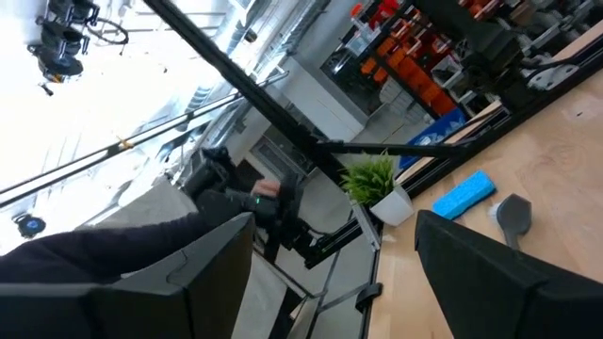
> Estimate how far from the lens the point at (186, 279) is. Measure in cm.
6 centimeters.
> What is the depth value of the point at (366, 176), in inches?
24 inches.
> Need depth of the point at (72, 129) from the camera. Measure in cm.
302 centimeters.
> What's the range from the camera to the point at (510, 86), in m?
0.54 meters.
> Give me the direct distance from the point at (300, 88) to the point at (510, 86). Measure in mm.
4828 millimeters.
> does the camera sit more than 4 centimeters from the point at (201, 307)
Yes.
